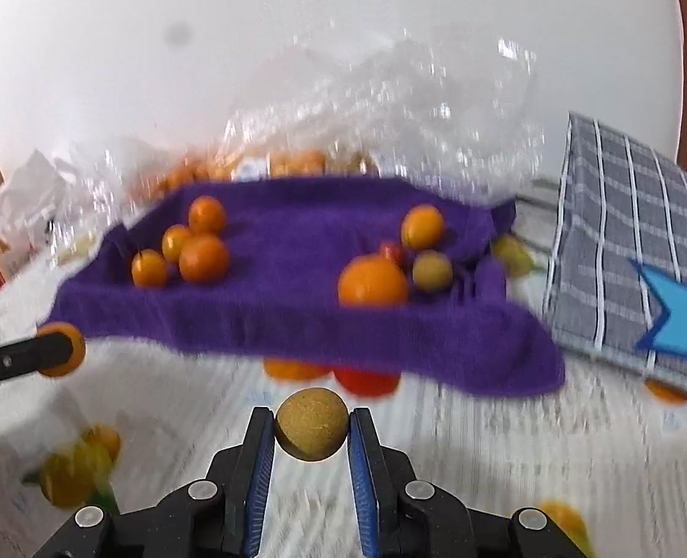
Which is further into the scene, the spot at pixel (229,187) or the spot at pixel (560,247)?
The spot at pixel (229,187)

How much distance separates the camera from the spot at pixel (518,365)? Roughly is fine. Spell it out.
Seven inches

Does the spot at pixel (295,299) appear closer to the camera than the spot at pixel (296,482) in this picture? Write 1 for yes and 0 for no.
0

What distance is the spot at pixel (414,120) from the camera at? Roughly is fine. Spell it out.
Fifteen inches

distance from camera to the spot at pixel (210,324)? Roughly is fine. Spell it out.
Nine inches

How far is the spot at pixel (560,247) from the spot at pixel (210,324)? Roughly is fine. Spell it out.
Ten inches

